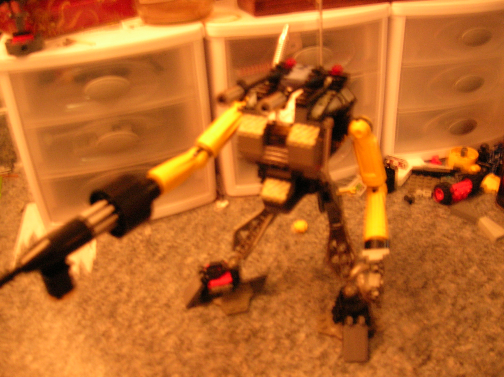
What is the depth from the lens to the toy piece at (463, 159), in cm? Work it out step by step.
Edge pixels: (447, 165), (479, 165)
Actual size parallel to the image plane ~ 3.5 cm
Size in the image = 479 - 447 = 32 px
Focal length ~ 490 px
Distance from the camera = focal length * actual size / size in the image = 490 * 3.5 / 32 = 53.6 cm
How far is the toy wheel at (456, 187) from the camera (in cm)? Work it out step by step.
Edge pixels: (433, 190), (486, 174)
Actual size parallel to the image plane ~ 5.5 cm
Size in the image = sqrt((486 - 433)**2 + (190 - 174)**2) = 55 px
Distance from the camera = focal length * actual size / size in the image = 490 * 5.5 / 55 = 49.0 cm
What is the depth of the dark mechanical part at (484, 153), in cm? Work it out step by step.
Edge pixels: (484, 143), (484, 163)
Actual size parallel to the image plane ~ 2.3 cm
Size in the image = 163 - 143 = 20 px
Distance from the camera = focal length * actual size / size in the image = 490 * 2.3 / 20 = 56.4 cm
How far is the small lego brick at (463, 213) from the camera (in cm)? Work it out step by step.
Edge pixels: (450, 205), (478, 218)
Actual size parallel to the image plane ~ 2.9 cm
Size in the image = sqrt((478 - 450)**2 + (218 - 205)**2) = 31 px
Distance from the camera = focal length * actual size / size in the image = 490 * 2.9 / 31 = 45.8 cm
